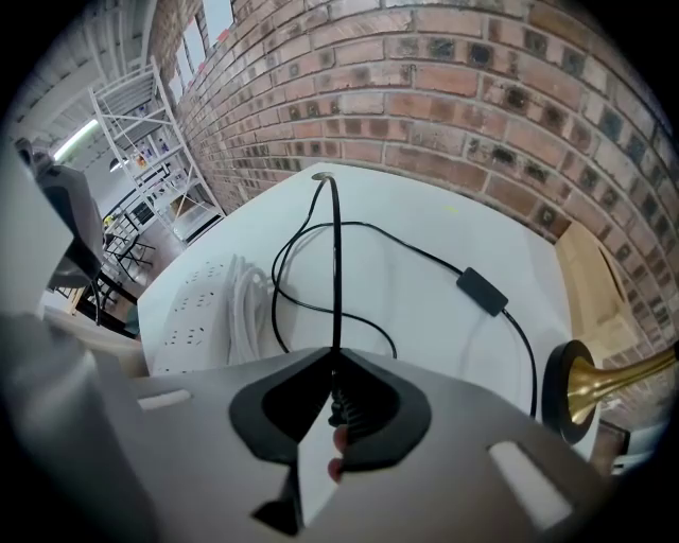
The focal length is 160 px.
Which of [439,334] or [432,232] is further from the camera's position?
[432,232]

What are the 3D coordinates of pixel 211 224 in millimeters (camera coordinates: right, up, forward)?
(-1473, 527, 1543)

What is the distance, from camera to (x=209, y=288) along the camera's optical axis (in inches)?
6.16

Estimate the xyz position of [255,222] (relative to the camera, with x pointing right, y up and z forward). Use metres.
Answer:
(-0.161, 0.092, 0.283)

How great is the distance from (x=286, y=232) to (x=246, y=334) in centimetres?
17.6

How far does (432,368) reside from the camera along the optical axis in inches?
4.71

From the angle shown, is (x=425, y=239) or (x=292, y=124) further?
(x=292, y=124)

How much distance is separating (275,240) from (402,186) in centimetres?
28.6

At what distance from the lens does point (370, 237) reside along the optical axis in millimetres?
226

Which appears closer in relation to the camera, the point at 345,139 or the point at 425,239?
the point at 425,239

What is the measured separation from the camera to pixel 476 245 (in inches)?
7.85

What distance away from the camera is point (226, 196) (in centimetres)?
119.7

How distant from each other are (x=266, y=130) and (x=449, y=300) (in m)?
0.74

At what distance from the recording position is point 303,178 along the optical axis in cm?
38.2

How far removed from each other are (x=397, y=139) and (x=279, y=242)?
0.34 m

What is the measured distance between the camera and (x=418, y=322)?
14.7 cm

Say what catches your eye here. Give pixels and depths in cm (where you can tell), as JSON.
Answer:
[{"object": "inline switch", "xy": [483, 288], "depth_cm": 13.7}, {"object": "strip", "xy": [195, 309], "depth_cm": 14.1}, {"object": "black cord", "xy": [424, 255]}]

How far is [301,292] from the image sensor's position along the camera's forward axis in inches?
7.16
